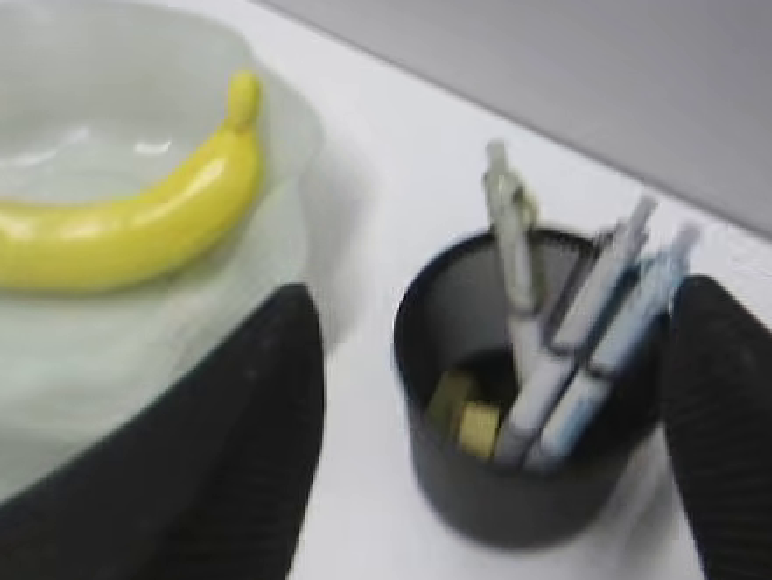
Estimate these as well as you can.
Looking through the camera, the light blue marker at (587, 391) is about 24.9 cm away.
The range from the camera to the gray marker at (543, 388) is 25.7 cm.
